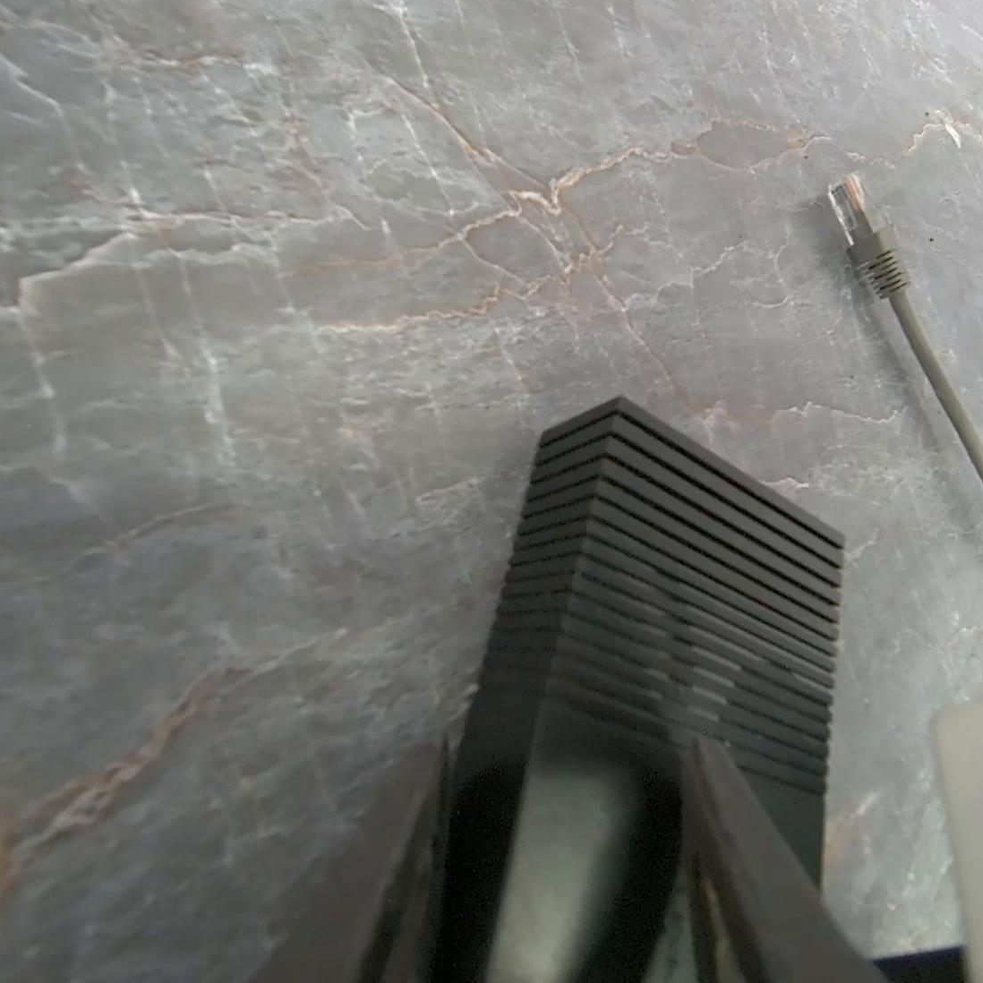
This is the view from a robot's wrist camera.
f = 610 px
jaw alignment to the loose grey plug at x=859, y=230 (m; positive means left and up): -0.113, 0.052
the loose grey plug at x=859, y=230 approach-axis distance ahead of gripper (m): 0.164
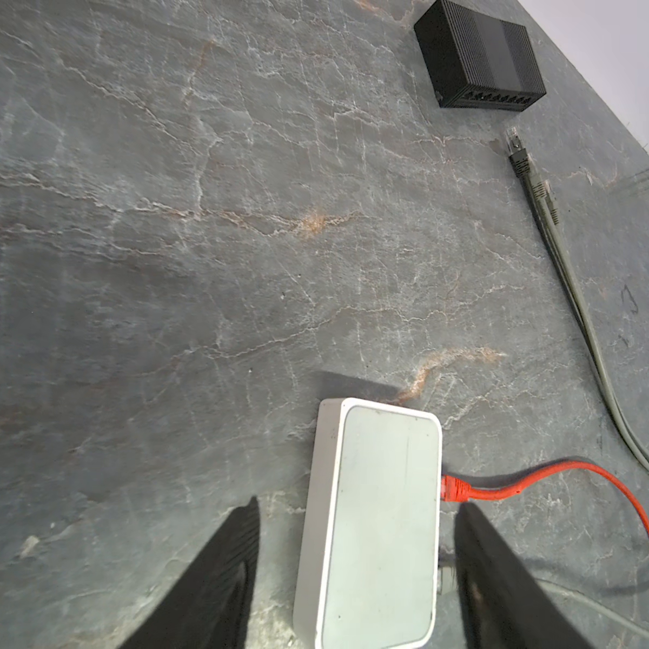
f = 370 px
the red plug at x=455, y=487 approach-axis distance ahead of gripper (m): 0.096
